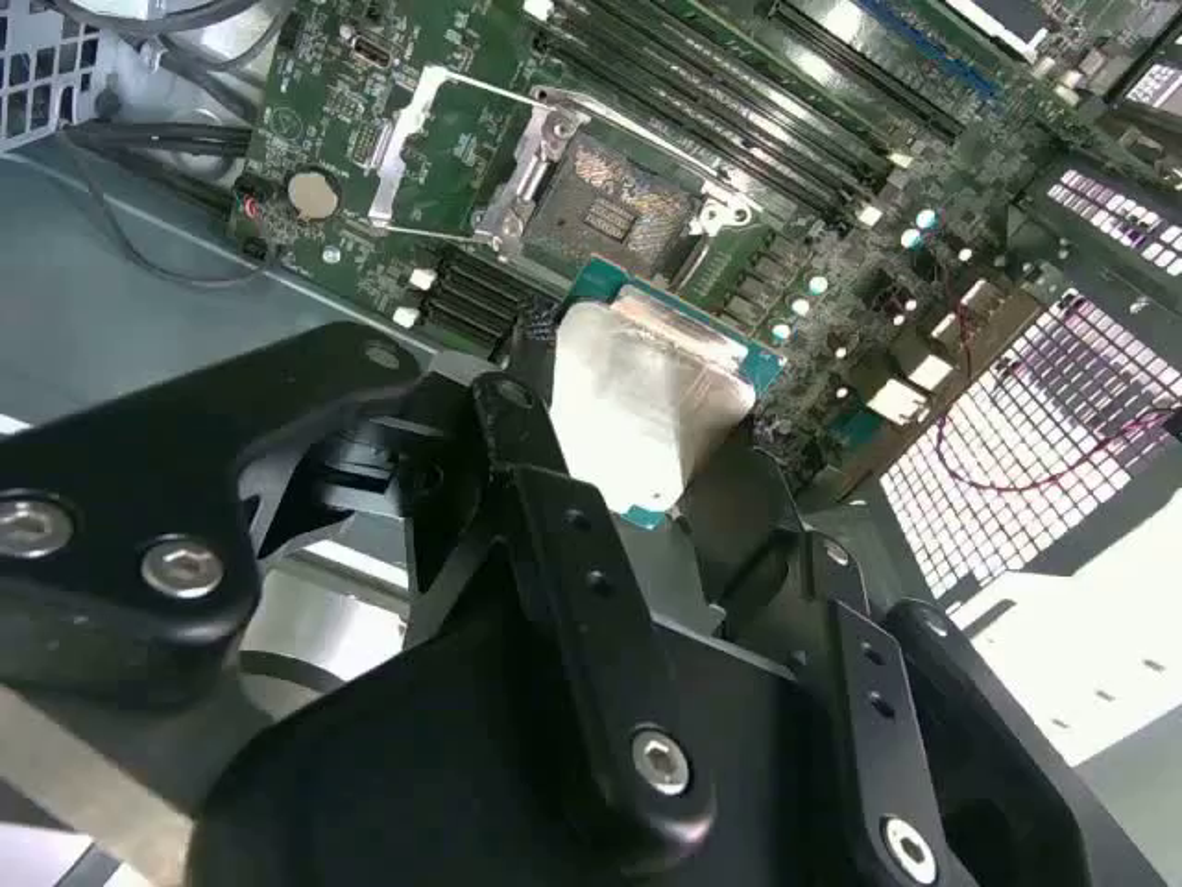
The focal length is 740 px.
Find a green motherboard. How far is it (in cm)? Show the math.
Location: (809, 167)
Endpoints: (241, 242), (1005, 242)
Apparent size = 1005 − 241 = 764 px
Physical size ≈ 32.8 cm
Depth = focal length × physical size / apparent size = 740 × 32.8 / 764 = 31.8 cm
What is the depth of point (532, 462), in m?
0.097
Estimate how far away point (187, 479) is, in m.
0.068
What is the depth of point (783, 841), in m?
0.068
